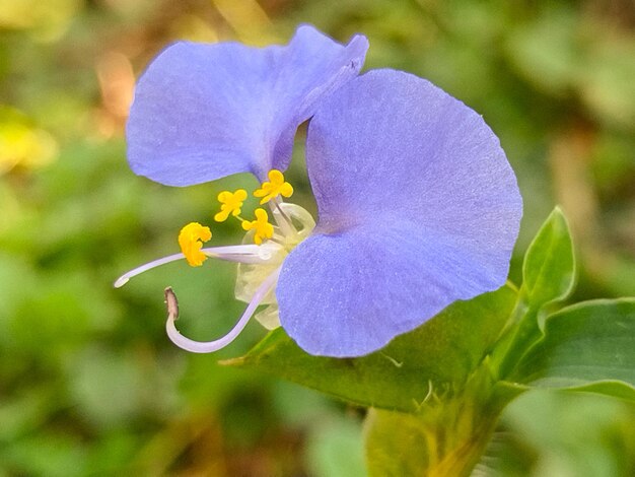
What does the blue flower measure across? 22 millimeters
